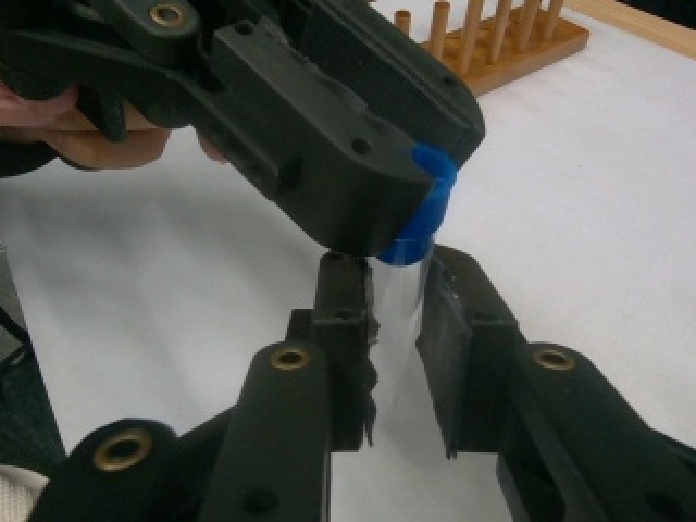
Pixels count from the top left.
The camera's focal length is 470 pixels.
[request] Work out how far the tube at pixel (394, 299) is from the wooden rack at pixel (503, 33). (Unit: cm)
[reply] It comes to 31.8 cm.
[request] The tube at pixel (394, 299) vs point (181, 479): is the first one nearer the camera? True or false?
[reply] false
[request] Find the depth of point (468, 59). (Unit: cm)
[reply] It's about 33.1 cm away.
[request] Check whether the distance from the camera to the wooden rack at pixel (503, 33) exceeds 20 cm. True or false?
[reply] true
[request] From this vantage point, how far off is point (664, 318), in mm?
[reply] Point (664, 318) sits about 228 mm away.
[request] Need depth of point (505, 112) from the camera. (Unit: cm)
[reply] Close to 33.9 cm.
